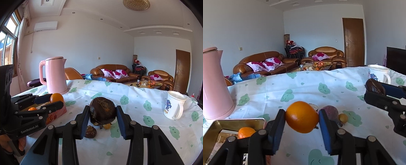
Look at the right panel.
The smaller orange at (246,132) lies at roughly 172 mm from the camera.
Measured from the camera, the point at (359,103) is 296 mm away.
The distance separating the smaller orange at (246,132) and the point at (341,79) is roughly 403 mm.
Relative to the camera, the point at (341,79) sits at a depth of 437 mm.
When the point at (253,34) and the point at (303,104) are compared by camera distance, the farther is the point at (253,34).
